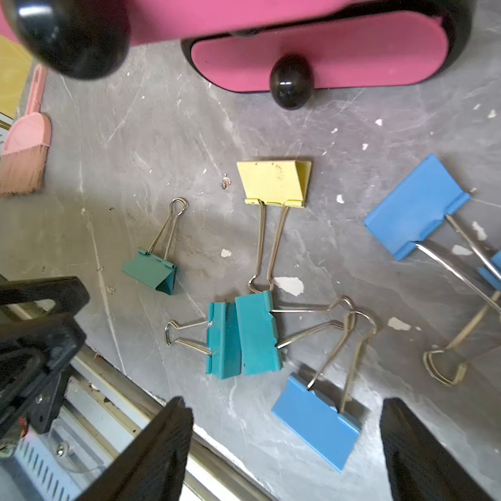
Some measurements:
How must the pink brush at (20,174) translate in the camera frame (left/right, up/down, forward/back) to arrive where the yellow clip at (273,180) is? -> 369 mm to the right, then 54 mm down, then 197 mm back
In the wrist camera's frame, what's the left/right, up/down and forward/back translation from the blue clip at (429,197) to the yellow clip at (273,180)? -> 90 mm to the left, then 20 mm up, then 44 mm forward
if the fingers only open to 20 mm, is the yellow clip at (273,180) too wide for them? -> yes
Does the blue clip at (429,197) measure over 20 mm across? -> yes
